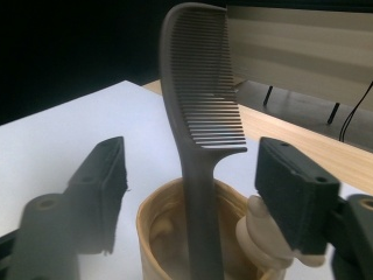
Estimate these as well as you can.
- the comb at pixel (201,117)/pixel (123,68) closer to camera: the comb at pixel (201,117)
- proximity winner pixel (68,237) vs the cup at pixel (167,228): pixel (68,237)
- depth gap pixel (325,14) vs pixel (33,146): 84.0 cm
